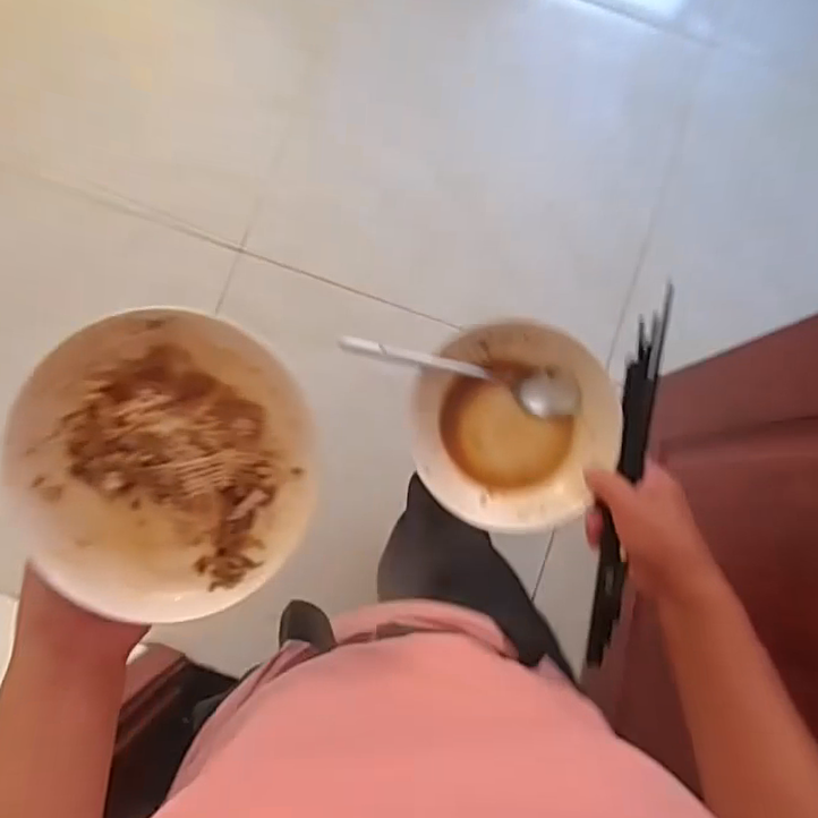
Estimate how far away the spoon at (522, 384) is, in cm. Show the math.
Edge pixels: (341, 348), (578, 389)
Actual size across the view ≈ 19.9 cm
Size in the image = √((578 − 341)² + (389 − 348)²) = 241 px
Focal length ≈ 690 px
Distance = focal length × actual size / size in the image = 690 × 19.9 / 241 = 57.0 cm
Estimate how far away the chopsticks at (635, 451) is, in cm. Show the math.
Edge pixels: (652, 317), (594, 666)
Actual size across the view ≈ 27.9 cm
Size in the image = √((652 − 594)² + (666 − 317)²) = 354 px
Distance = focal length × actual size / size in the image = 690 × 27.9 / 354 = 54.4 cm
